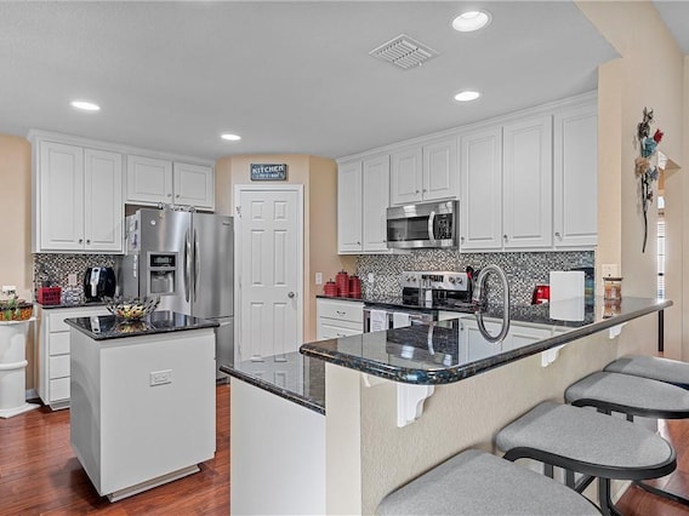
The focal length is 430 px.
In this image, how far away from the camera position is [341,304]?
14.7 feet

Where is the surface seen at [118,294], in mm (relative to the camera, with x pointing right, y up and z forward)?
(-2289, -375, 4409)

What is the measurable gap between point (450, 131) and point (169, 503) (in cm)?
341

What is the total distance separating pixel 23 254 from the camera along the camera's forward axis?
413cm

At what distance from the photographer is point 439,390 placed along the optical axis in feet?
3.96

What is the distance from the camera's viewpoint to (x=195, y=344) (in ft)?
8.45

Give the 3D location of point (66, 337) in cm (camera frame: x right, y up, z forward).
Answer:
(-243, -69, 381)

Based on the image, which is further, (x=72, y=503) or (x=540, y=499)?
(x=72, y=503)

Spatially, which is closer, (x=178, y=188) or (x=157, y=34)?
(x=157, y=34)

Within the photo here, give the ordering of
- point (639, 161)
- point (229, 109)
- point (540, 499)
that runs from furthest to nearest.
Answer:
point (229, 109), point (639, 161), point (540, 499)

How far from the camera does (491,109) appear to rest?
3.30m

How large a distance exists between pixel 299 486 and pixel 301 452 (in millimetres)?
112

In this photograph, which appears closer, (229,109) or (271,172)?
(229,109)

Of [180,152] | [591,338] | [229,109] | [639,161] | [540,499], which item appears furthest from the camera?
[180,152]

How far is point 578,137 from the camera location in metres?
3.04

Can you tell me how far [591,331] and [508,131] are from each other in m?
2.43

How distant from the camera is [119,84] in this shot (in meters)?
2.81

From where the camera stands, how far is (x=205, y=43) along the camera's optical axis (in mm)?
2274

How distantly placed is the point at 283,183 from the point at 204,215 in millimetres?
895

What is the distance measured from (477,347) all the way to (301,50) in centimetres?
196

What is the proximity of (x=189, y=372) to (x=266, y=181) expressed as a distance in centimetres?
264

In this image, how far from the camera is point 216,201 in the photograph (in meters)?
4.93

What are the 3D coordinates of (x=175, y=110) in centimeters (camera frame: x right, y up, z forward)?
(-129, 112, 331)
